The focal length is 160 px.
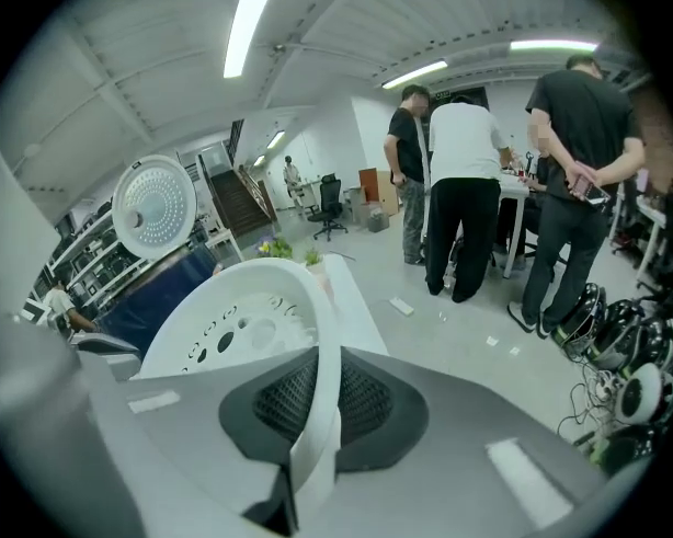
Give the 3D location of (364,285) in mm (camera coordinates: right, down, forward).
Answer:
(272, 160, 1595)

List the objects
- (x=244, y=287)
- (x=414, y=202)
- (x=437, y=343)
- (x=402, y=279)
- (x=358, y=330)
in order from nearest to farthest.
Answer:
(x=244, y=287) < (x=358, y=330) < (x=437, y=343) < (x=414, y=202) < (x=402, y=279)

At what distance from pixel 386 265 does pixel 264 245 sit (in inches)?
62.45

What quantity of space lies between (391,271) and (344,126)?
291.6 centimetres

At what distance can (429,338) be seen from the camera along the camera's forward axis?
950 millimetres

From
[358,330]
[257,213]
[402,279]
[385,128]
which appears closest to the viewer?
[358,330]

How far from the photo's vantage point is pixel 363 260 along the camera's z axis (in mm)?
2022

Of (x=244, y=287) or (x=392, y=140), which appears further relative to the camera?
(x=392, y=140)

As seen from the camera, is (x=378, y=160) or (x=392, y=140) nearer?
(x=392, y=140)

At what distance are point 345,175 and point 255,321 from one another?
3.760 metres

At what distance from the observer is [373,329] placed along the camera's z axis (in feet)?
0.915

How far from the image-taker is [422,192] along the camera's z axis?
47.66 inches

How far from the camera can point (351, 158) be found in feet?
9.627

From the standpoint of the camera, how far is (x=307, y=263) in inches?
17.65

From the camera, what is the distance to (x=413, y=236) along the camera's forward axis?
1468 mm

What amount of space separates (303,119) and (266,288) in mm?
4701

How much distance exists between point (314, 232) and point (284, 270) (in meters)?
3.377

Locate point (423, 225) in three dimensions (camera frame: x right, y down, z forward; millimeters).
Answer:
(820, -409, 1432)

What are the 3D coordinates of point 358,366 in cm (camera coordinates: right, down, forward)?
(1.2, 5.1, 8.0)

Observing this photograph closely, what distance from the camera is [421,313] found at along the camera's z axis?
44.53 inches

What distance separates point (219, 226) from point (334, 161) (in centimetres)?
346.0

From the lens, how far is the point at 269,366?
0.078 meters

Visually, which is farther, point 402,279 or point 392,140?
point 402,279
